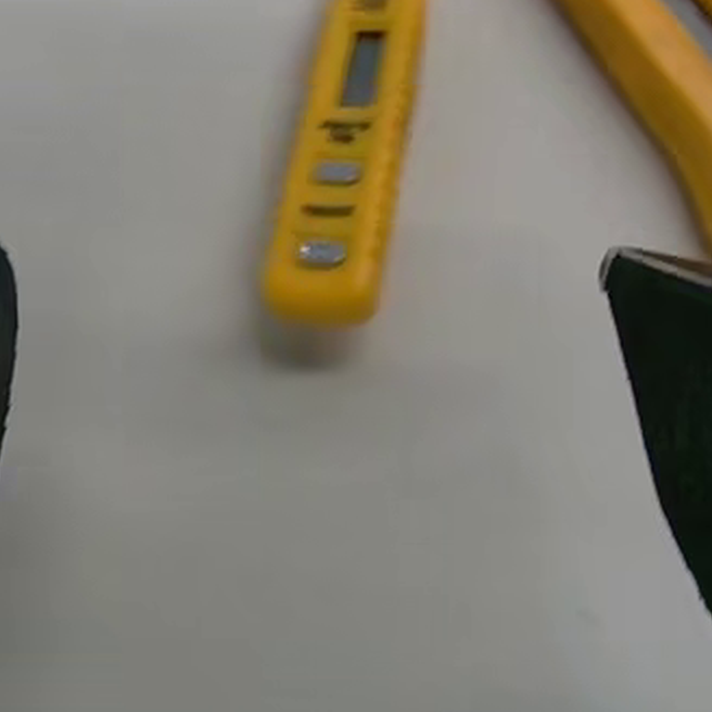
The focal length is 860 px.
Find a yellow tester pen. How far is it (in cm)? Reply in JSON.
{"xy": [326, 257], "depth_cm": 13.4}
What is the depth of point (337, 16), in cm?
16.6
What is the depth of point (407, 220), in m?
0.15
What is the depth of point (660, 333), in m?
0.09
